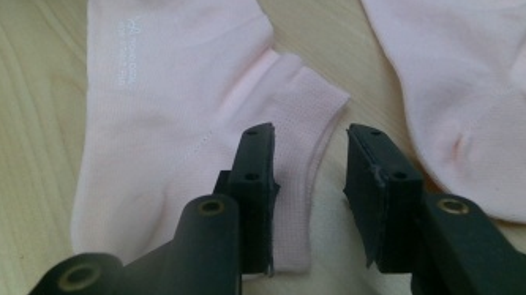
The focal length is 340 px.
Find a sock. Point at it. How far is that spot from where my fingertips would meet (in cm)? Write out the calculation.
Where the fingertips would meet: at (307, 158), depth ~ 11.2 cm
Sock: at (191, 81), depth ~ 13.8 cm
Ahead = object depth - fingertip depth = 13.8 - 11.2 = 2.6 cm
Right of the fingertips ~ -4.4 cm
Down from the fingertips ~ -2.9 cm
Total distance = sqrt(ahead**2 + right**2 + down**2) = sqrt(2.6**2 + (-4.4)**2 + (-2.9)**2) = 5.9 cm
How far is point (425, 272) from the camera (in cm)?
7.0
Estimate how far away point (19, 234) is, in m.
0.11
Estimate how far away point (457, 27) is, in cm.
14.7
